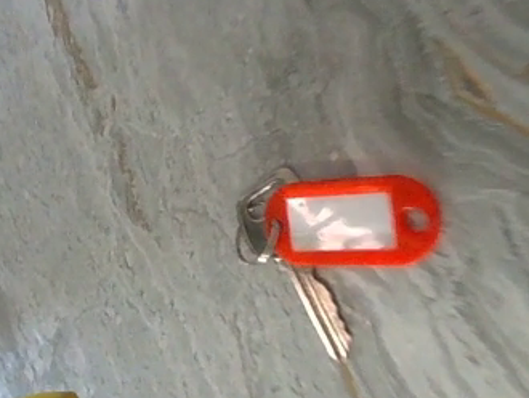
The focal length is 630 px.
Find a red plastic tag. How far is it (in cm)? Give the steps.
Pixel: (369, 220)
Opposite edges: (353, 178), (353, 265)
Apparent span = 265 − 178 = 87 px
Actual span ≈ 2.2 cm
Distance from the camera = focal length × actual span ÷ apparent span = 630 × 2.2 ÷ 87 = 15.9 cm
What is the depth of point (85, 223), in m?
0.22
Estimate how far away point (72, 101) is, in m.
0.22
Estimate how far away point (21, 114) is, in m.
0.24
